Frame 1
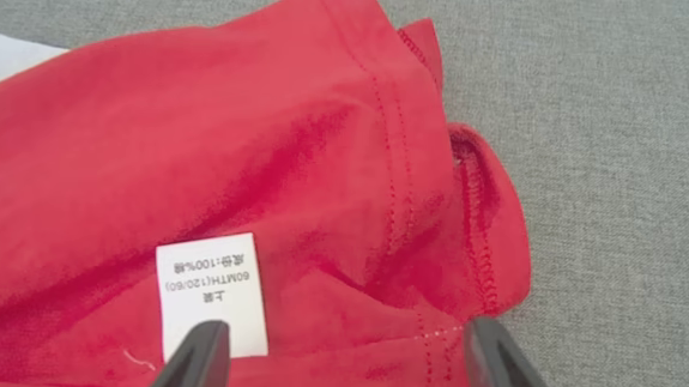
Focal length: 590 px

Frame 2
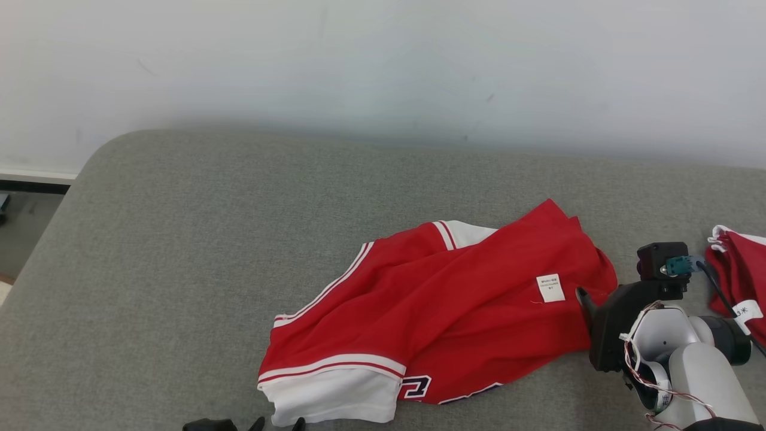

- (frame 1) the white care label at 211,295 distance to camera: 5.8 in.
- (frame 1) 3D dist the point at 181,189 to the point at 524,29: 6.2 in.
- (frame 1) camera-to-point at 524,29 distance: 9.7 in.
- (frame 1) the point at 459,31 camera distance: 9.7 in.
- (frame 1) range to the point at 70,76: 7.2 in.
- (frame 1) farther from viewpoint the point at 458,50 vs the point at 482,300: The point at 458,50.
